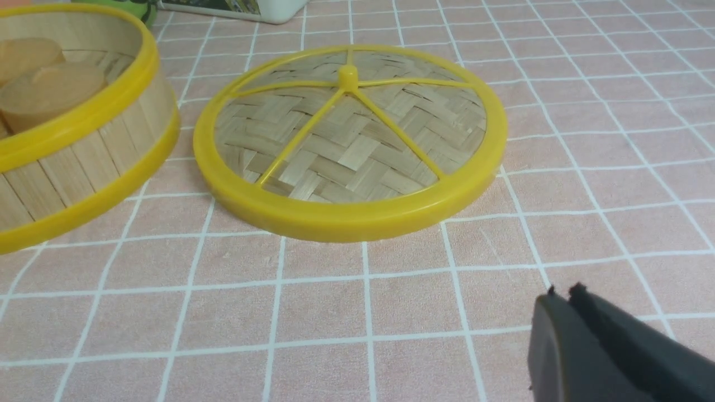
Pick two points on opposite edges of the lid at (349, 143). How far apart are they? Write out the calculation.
True size: about 21.4 cm
Opposite edges: (196, 155), (506, 132)
Apparent size = sqrt((506 - 196)^2 + (155 - 132)^2) = 311 px
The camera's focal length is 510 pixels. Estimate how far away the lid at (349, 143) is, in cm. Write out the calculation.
Depth = focal length * true size / apparent size = 510 * 21.4 / 311 = 35.1 cm
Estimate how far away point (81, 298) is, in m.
0.285
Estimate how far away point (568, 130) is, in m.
0.380
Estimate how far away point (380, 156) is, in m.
0.323
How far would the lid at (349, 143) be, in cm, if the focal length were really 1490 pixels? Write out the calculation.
Depth = focal length * true size / apparent size = 1490 * 21.4 / 311 = 102.5 cm
